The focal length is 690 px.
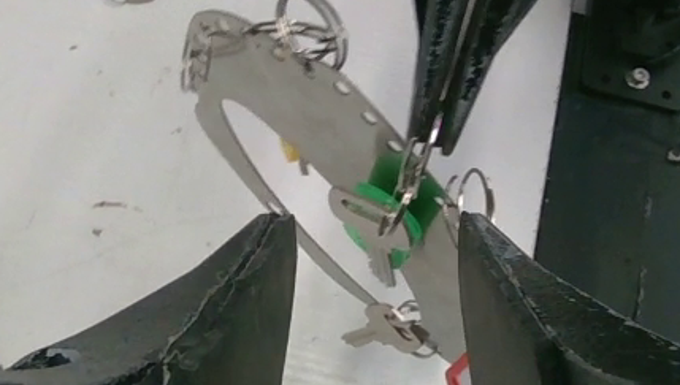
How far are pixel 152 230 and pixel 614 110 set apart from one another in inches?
11.29

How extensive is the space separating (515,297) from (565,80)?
1.204 feet

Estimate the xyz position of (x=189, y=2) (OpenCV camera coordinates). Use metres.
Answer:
(-0.096, -0.122, 0.438)

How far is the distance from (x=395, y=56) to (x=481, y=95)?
0.194ft

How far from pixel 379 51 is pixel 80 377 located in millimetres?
383

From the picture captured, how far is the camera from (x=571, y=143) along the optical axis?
0.413 meters

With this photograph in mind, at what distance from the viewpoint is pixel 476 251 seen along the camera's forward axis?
118 millimetres

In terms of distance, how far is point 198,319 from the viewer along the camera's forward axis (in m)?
0.090

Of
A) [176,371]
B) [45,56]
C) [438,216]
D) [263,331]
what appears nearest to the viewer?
[176,371]

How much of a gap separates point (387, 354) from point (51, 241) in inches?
7.36

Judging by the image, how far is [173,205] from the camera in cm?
38.6

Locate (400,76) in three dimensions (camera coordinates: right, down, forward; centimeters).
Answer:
(3.8, -7.2, 42.3)

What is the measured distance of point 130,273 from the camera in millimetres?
371

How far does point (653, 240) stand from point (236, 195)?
9.46 inches

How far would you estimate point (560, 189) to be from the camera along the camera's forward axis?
40.1cm

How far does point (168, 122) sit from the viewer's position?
40.5cm

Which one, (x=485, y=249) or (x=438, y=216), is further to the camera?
(x=438, y=216)

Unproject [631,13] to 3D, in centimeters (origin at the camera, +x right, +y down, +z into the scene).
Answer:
(19.4, -11.9, 44.0)

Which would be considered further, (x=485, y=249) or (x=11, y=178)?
(x=11, y=178)

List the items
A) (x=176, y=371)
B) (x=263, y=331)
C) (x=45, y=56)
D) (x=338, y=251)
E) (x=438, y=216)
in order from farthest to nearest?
(x=45, y=56) > (x=338, y=251) > (x=438, y=216) > (x=263, y=331) > (x=176, y=371)

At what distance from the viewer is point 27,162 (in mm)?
393

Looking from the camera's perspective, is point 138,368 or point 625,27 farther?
point 625,27

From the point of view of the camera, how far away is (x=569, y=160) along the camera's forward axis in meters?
0.408
